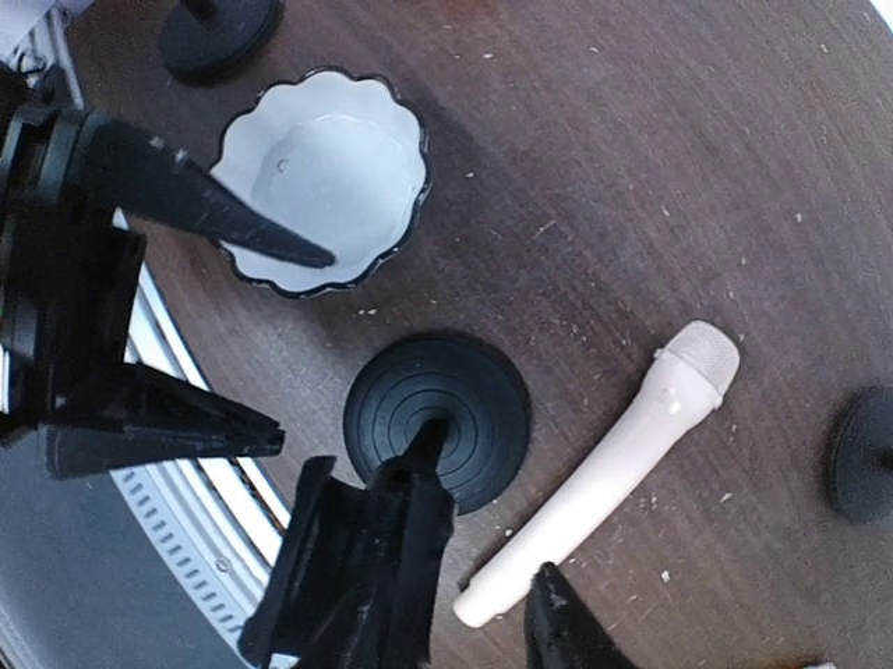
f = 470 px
The gap from the gripper tips to the cream microphone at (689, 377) is around 19 centimeters.
Lining the jaws up with the white scalloped bowl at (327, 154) requires a translation of 8 centimeters to the left and 8 centimeters up.
From where the picture was taken, the white scalloped bowl is about 28 centimeters away.
